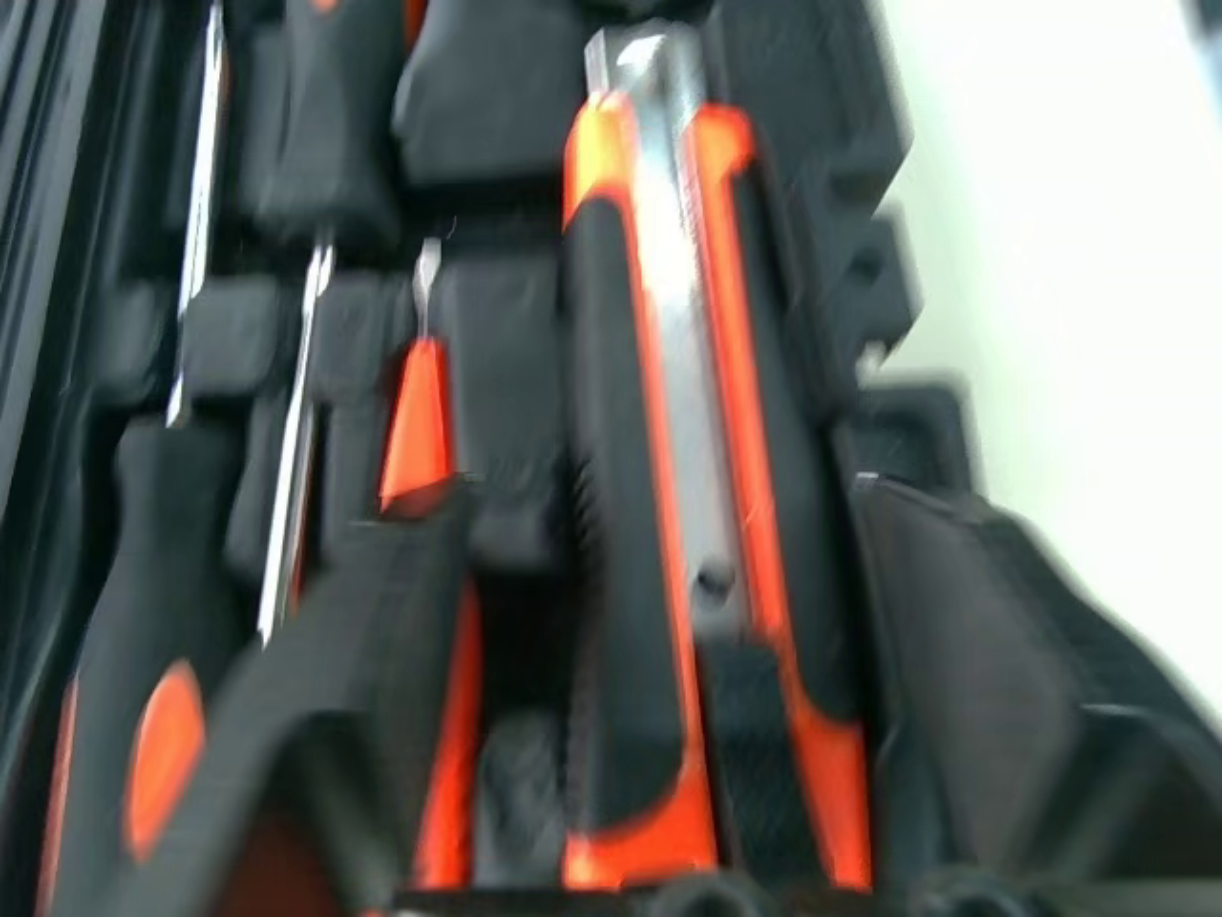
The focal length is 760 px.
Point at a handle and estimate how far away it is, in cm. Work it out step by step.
Location: (163, 639)
Edges: (81, 661), (213, 689)
Size in pixels = √((213 - 81)² + (689 - 661)²) = 135 px
Actual size ≈ 1.9 cm
Distance from the camera = focal length · actual size / size in pixels = 760 · 1.9 / 135 = 10.7 cm
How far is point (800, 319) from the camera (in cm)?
11.2
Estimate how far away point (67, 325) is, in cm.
12.3
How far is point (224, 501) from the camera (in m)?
0.116
